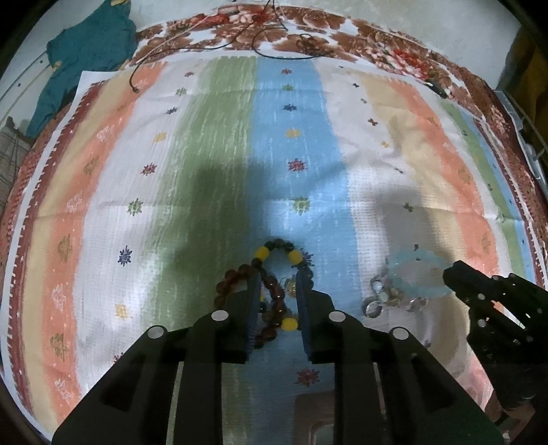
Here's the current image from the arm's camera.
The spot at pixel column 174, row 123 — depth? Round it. Around 10 inches.
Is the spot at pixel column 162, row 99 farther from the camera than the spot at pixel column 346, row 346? Yep.
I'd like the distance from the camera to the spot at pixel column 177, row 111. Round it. Around 11 inches.
